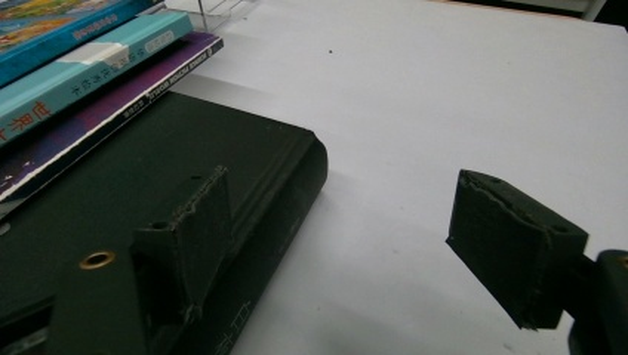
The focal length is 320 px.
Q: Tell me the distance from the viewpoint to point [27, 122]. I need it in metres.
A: 0.125 m
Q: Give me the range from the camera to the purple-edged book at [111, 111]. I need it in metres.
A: 0.144 m
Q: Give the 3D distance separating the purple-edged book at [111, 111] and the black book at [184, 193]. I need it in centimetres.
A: 9.7 cm
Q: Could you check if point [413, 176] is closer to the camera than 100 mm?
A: no
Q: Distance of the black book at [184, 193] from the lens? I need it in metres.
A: 0.077 m
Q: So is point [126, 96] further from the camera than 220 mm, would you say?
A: no
